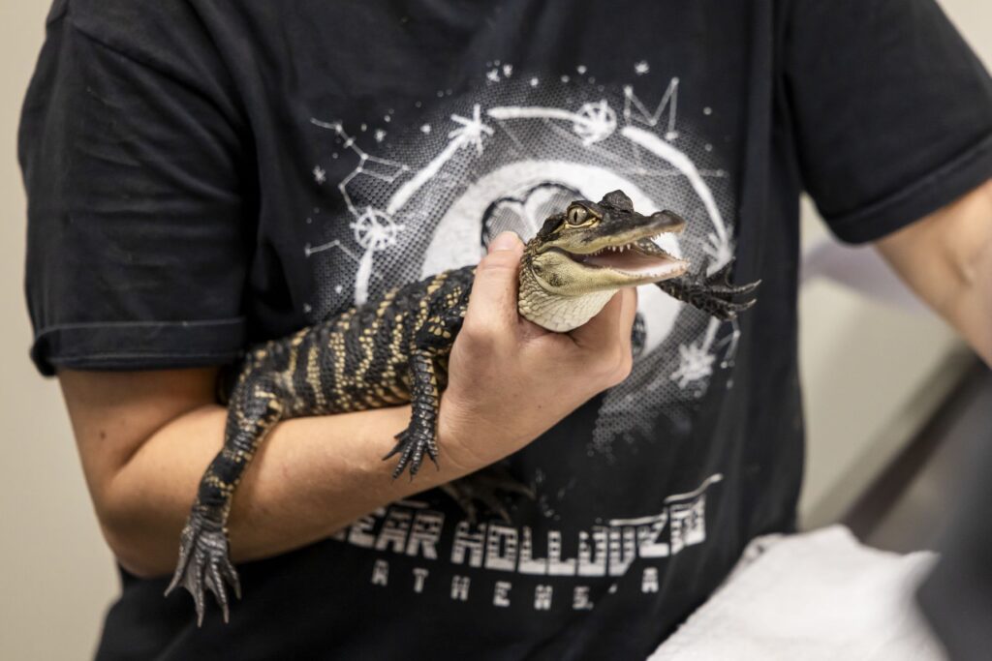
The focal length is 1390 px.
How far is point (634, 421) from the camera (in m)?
0.792
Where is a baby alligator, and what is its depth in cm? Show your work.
Pixel: (419, 353)
Opposite edges: (166, 590), (677, 218)
Apparent size = √((677 − 166)² + (590 − 218)²) = 632 px
Real size ≈ 35.0 cm
Depth = focal length × real size / apparent size = 1390 × 35.0 / 632 = 77.0 cm
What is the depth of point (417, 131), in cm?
75.7
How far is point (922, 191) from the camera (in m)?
0.840
